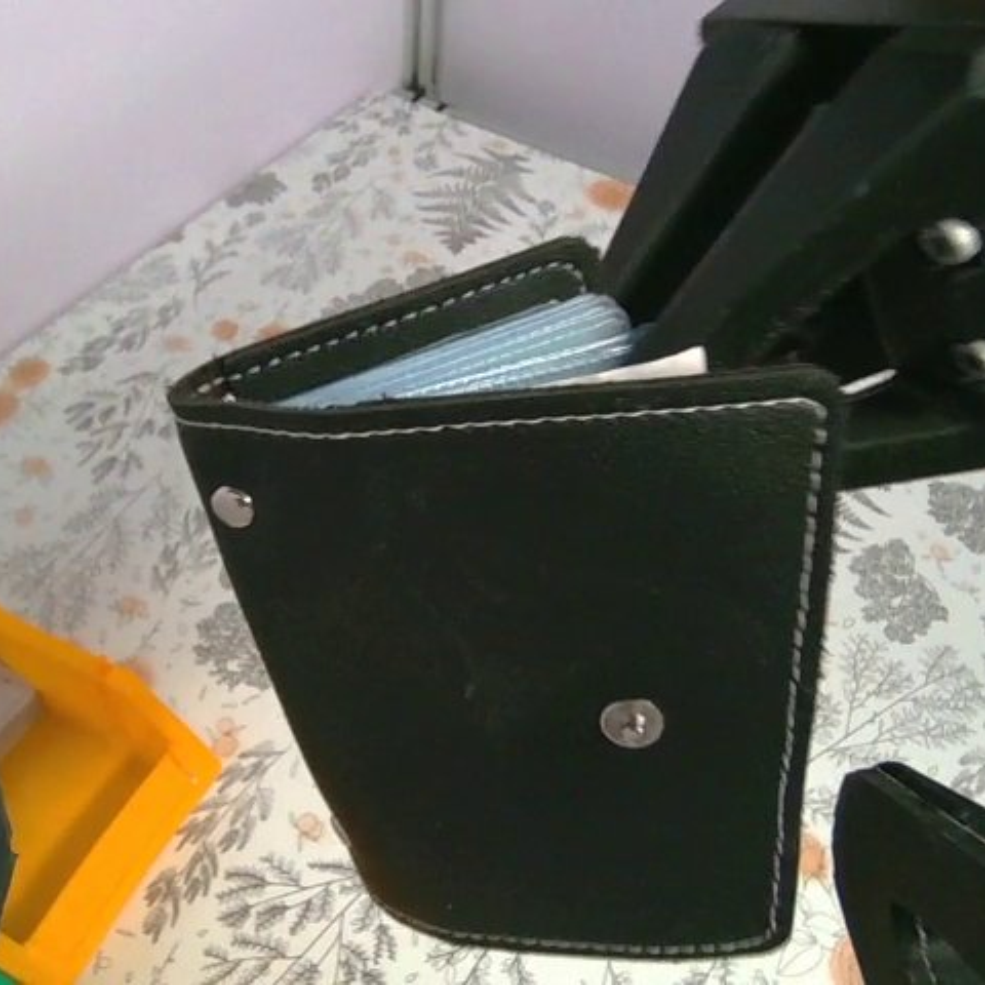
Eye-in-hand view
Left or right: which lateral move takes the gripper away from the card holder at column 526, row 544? left
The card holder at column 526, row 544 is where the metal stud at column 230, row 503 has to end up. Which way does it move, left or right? right
